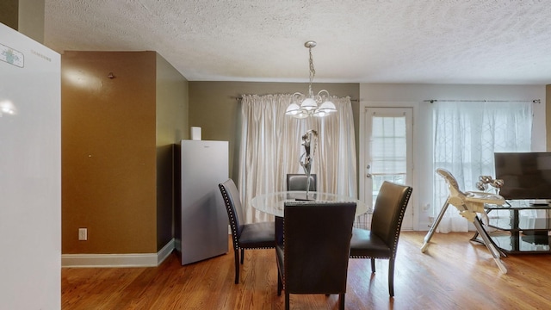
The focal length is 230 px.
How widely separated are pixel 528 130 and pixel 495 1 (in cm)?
312

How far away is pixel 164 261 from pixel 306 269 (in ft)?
6.14

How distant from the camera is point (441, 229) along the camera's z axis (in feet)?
11.5

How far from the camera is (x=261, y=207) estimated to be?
1.99m

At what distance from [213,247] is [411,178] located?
3.09 m

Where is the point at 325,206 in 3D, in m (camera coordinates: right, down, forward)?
(0.31, 0.32, 1.43)

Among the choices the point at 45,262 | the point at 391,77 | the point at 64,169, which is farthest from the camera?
the point at 391,77

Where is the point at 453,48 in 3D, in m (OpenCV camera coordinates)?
(1.82, -1.09, 2.35)

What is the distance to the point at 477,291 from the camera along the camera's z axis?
207cm

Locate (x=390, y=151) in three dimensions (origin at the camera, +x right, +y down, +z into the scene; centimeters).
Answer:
(179, -6, 358)

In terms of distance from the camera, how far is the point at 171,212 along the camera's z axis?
2850 mm

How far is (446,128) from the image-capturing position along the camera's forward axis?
3.52m

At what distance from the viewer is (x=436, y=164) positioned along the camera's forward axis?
3.55m

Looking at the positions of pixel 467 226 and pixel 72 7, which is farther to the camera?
pixel 467 226

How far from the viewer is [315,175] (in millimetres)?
3123

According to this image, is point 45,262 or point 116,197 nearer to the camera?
point 45,262

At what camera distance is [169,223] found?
9.21ft

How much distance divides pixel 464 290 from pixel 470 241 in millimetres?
1468

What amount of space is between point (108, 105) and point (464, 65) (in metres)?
4.10

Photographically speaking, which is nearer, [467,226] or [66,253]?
[66,253]

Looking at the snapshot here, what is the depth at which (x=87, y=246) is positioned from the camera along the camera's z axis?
2.45 m

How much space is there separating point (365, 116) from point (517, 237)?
2.36m

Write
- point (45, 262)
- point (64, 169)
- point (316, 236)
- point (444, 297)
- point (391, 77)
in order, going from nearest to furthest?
point (45, 262)
point (316, 236)
point (444, 297)
point (64, 169)
point (391, 77)
